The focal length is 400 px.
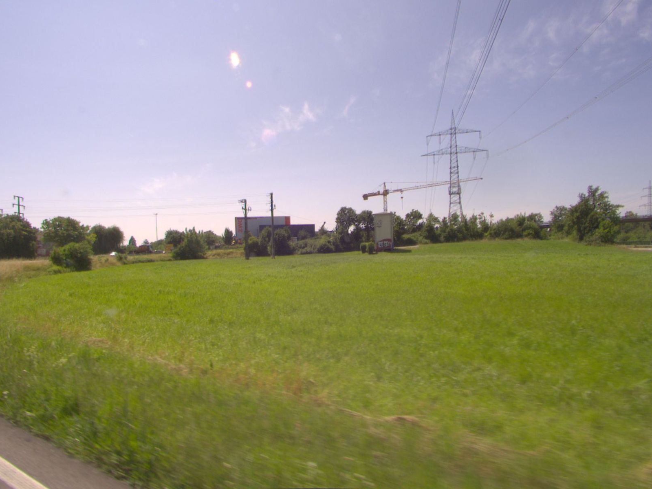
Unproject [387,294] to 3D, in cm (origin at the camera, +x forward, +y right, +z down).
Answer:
(2030, 311, 241)

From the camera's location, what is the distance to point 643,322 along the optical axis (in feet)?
37.0

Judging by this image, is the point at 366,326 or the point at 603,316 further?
the point at 603,316

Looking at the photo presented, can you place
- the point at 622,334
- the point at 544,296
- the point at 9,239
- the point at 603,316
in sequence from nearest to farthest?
the point at 622,334, the point at 603,316, the point at 544,296, the point at 9,239

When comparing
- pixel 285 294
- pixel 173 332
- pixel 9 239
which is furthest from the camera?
pixel 9 239

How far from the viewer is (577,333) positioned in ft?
33.6

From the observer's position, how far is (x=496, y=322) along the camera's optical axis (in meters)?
11.2

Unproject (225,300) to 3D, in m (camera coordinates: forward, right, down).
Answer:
(18.30, -4.67, 2.49)

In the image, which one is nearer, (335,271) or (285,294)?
(285,294)

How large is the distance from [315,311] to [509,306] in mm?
7059

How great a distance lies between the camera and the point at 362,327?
1129 cm

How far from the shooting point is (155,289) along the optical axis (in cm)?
2411

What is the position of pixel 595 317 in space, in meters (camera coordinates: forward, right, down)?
(12.19, 8.04, 2.10)

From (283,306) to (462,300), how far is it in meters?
7.37

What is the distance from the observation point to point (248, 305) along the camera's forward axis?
674 inches

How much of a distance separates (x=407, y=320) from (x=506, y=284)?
1267 cm

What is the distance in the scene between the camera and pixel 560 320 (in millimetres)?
11501

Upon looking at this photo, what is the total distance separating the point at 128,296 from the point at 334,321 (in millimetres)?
13727

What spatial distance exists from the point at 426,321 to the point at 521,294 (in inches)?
349

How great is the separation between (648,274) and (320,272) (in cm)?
2380

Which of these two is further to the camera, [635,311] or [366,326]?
[635,311]

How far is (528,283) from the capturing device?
22.8m

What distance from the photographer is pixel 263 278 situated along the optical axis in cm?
3139
